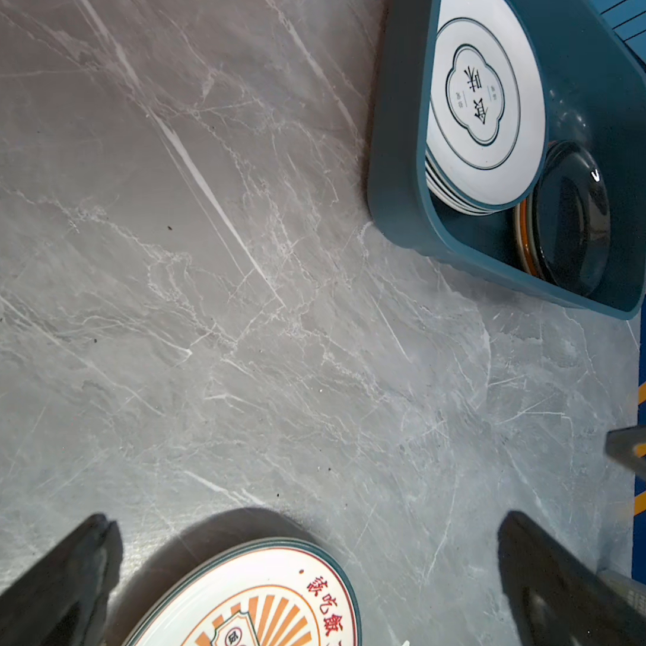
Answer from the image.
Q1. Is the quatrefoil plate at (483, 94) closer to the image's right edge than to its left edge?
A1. Yes.

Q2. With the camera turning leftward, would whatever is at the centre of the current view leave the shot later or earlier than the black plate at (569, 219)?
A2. Later.

